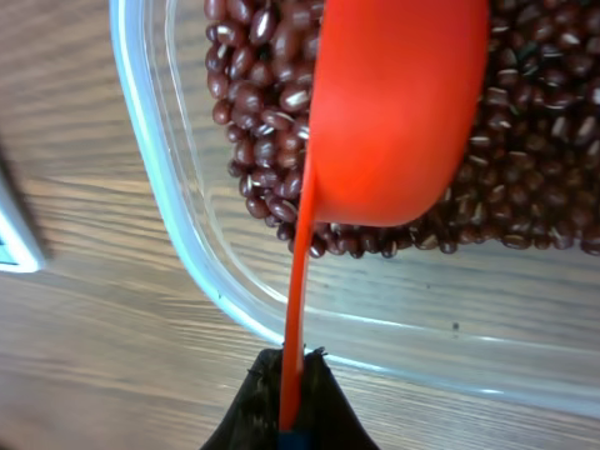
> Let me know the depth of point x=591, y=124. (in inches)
4.2 in
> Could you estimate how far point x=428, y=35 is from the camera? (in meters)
0.084 m
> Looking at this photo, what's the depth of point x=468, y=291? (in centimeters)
16.8 cm
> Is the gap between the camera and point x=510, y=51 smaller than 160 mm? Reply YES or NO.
YES
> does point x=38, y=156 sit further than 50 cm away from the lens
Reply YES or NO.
NO
